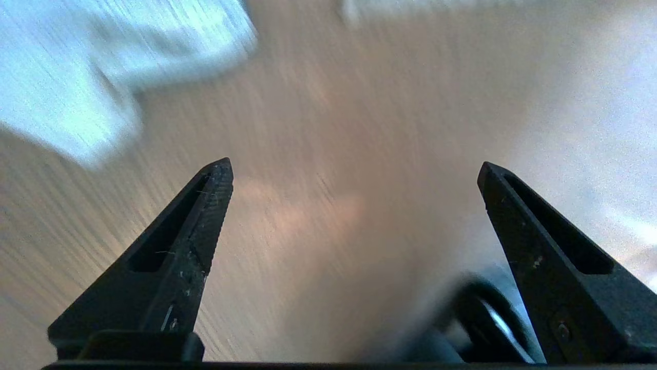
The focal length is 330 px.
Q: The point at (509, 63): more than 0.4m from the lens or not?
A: No.
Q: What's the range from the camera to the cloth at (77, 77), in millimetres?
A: 188
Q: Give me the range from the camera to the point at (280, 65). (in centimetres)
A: 22.7
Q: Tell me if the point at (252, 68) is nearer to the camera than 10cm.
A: No.
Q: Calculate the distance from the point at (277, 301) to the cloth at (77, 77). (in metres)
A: 0.290
